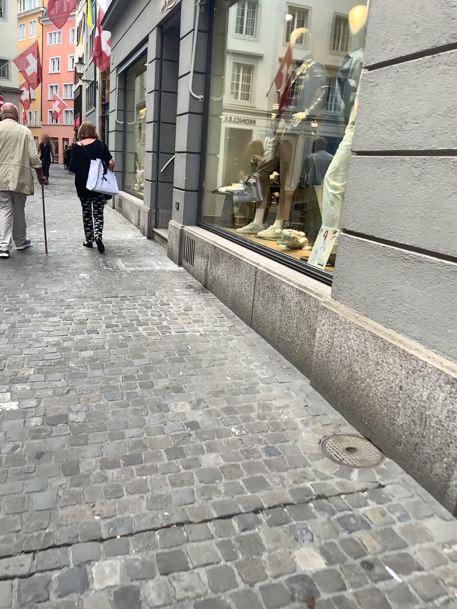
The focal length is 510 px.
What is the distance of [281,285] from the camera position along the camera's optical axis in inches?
136

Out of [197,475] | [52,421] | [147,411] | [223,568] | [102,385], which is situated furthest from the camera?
[102,385]

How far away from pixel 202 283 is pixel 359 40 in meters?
2.46

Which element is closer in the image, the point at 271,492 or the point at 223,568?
the point at 223,568

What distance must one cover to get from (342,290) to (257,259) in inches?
49.5

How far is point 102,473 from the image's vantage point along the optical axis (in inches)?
81.9

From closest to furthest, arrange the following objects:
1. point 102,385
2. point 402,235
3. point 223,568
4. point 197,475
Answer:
point 223,568 → point 197,475 → point 402,235 → point 102,385

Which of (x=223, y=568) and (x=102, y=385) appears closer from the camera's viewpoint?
(x=223, y=568)

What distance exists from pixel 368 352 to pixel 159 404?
112 centimetres

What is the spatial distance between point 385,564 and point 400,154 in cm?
166

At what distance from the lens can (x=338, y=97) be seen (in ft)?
13.1

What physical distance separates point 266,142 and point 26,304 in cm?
269

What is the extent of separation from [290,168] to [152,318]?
2.13 metres

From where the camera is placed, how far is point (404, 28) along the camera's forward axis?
223cm

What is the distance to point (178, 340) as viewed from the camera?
11.8ft

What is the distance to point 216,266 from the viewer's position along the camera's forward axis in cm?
458

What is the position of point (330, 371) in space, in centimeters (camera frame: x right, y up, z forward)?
(58, -41, 284)

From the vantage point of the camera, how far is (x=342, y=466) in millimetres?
2256

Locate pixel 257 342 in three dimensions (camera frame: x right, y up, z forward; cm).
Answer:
(21, -32, 366)

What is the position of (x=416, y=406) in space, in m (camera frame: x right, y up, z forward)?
(0.80, -0.46, 2.13)

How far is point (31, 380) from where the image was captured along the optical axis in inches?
112

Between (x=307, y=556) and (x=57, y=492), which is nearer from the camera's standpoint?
(x=307, y=556)

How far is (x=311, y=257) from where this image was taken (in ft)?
12.0
